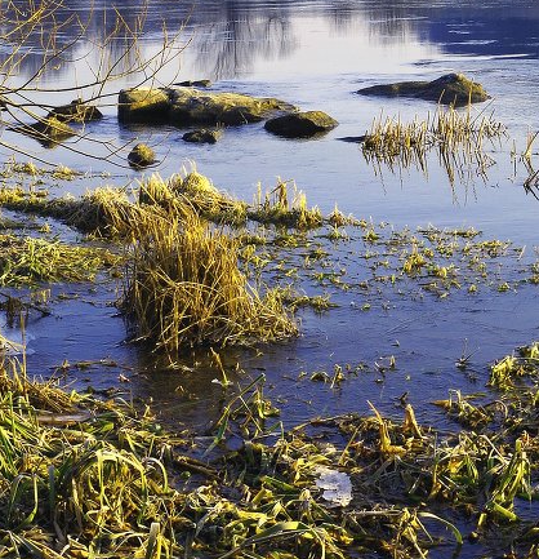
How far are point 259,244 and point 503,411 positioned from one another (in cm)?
425

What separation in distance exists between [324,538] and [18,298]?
15.0 ft

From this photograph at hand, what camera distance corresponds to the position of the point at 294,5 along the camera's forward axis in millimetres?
51361

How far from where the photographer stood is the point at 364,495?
18.2 feet

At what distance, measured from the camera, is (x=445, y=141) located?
15849mm

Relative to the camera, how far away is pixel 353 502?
5439 millimetres

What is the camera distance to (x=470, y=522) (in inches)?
210

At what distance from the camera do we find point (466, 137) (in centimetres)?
1612

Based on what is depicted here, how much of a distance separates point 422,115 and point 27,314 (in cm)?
1133

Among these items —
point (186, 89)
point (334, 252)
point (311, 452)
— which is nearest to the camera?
point (311, 452)

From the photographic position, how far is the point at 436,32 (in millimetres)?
34422

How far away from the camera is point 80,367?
7394mm

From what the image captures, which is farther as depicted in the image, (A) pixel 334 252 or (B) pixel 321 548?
(A) pixel 334 252

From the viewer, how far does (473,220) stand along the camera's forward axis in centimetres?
1170

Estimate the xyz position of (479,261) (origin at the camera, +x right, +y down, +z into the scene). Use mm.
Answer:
(1831, -163, 9947)

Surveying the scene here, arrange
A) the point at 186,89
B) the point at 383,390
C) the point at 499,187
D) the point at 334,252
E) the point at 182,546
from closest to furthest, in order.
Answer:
the point at 182,546, the point at 383,390, the point at 334,252, the point at 499,187, the point at 186,89

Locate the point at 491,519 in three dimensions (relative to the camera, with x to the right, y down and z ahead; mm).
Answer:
(1019, 1097, 5319)

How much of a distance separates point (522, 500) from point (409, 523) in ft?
2.29

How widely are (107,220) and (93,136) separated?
7.88 m

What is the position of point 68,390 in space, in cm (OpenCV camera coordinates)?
(-121, 67, 679)

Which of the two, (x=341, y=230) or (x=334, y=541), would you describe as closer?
(x=334, y=541)

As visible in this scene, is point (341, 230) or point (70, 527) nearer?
point (70, 527)

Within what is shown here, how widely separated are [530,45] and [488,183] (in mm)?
16651
